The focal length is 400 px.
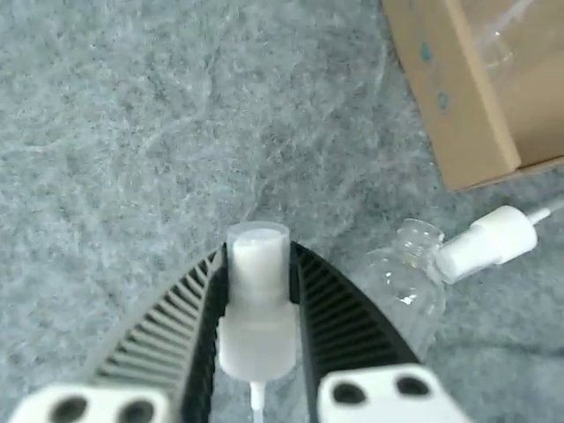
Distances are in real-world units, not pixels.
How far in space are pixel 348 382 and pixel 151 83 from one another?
0.183 m

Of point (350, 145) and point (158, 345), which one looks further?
point (350, 145)

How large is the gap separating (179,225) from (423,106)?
0.431ft

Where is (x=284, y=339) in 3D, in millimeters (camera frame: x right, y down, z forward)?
(1, 42, 131)

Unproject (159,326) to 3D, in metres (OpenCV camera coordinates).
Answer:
(-0.030, 0.028, 0.097)

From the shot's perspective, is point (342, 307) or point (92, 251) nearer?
point (342, 307)

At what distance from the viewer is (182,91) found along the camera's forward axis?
0.680 ft

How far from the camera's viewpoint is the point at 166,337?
9.3 cm

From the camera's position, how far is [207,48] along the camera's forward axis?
0.696 feet

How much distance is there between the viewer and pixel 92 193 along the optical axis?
0.196m

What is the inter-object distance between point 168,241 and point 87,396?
122mm

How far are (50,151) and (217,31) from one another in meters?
0.106

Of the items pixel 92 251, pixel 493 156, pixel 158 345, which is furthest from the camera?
pixel 92 251

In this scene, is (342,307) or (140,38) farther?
(140,38)

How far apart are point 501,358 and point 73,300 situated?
0.201m

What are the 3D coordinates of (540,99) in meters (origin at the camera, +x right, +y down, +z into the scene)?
(0.136, -0.060, 0.209)

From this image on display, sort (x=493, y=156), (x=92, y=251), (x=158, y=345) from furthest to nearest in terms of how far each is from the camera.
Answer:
(x=92, y=251) → (x=493, y=156) → (x=158, y=345)

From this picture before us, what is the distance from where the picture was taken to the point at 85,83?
8.13 inches

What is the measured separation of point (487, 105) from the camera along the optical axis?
14.9 centimetres

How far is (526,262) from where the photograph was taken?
0.628ft

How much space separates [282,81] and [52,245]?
0.140 metres

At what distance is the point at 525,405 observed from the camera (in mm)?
181

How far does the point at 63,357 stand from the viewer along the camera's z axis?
0.600ft
